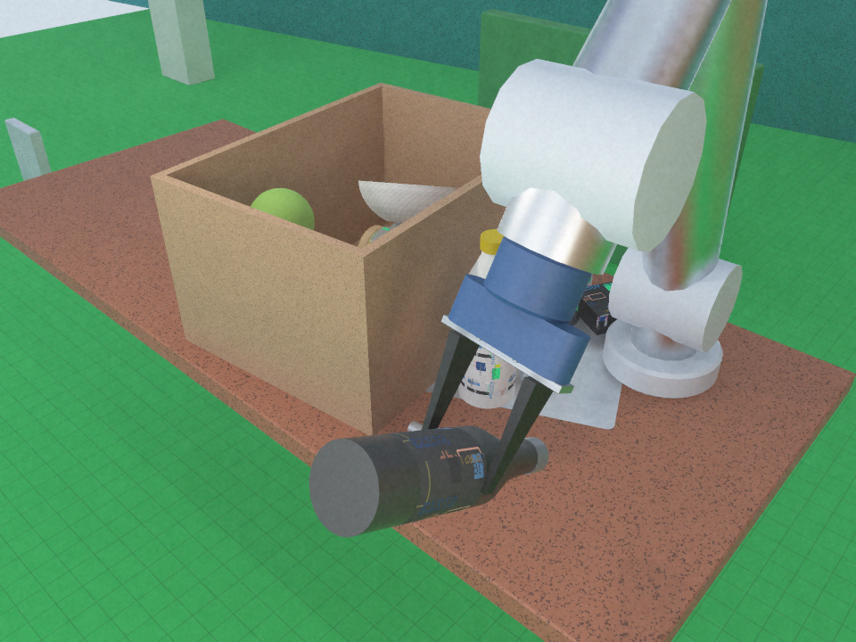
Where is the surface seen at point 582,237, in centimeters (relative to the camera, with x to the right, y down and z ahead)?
(9.7, -5.3, 48.6)

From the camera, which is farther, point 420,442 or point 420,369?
point 420,369

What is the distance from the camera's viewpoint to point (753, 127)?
3.33 metres

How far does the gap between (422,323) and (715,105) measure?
0.35 metres

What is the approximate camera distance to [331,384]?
819 mm

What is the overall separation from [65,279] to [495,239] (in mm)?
682

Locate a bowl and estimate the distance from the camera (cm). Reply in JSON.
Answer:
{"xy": [400, 199], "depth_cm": 88.0}

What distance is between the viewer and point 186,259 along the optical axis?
0.87 m

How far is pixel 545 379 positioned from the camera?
1.683 ft

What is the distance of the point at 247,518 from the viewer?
154.4 centimetres

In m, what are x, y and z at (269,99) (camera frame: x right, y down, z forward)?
(-0.742, -1.039, 3.618)

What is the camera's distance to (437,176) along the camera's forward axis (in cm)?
110.8

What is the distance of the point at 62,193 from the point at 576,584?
1082mm

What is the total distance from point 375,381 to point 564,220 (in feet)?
1.17

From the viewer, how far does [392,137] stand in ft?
3.69

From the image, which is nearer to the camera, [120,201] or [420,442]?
[420,442]

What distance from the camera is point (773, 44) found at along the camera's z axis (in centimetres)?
317.8

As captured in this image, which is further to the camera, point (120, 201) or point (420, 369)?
point (120, 201)
